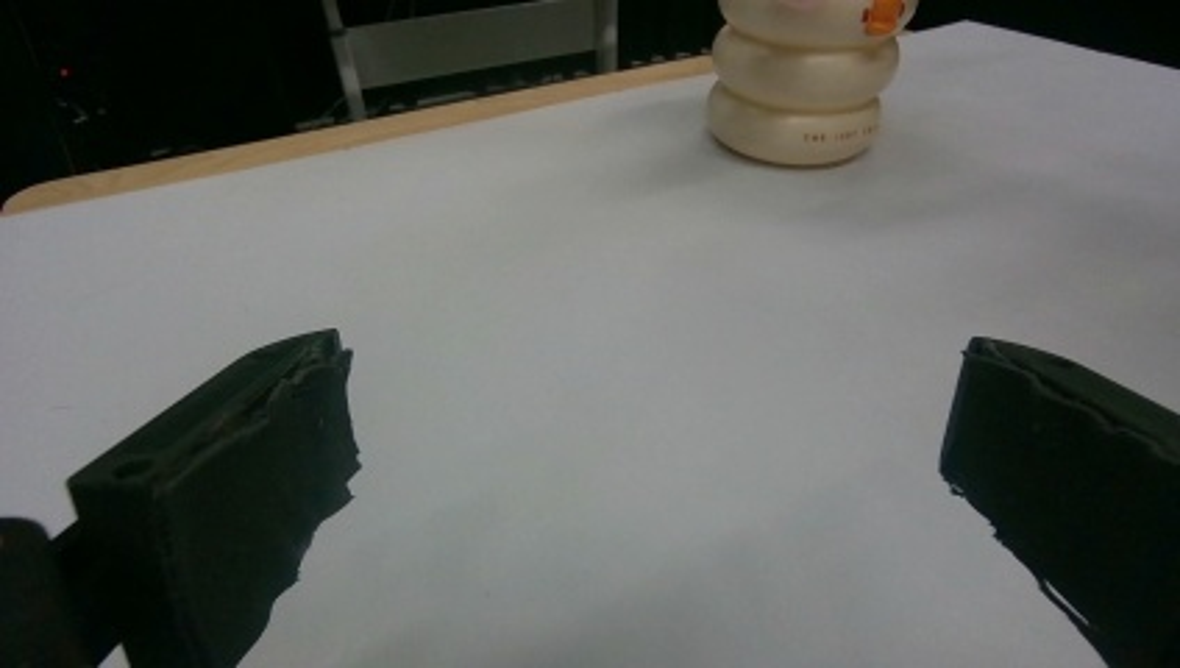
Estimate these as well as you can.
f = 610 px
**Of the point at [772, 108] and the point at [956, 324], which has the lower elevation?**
The point at [956, 324].

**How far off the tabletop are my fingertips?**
3.0 inches.

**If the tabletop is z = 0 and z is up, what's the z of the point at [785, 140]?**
0.7 inches.

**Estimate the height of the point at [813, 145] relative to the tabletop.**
0.6 inches.

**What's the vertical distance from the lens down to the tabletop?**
6.1 inches.

